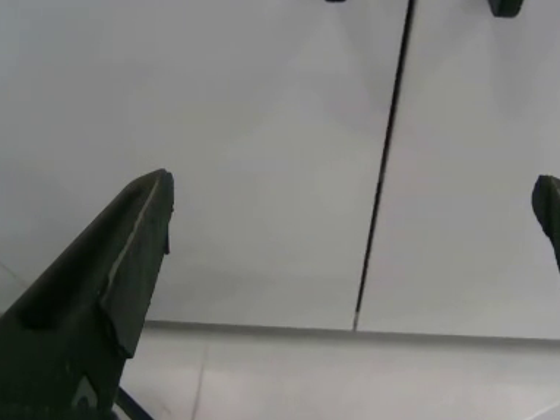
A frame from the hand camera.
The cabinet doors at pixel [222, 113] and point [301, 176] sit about 6.5 cm from each other.
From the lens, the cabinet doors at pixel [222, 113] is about 27.1 cm away.
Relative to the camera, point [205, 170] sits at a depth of 31.3 cm.
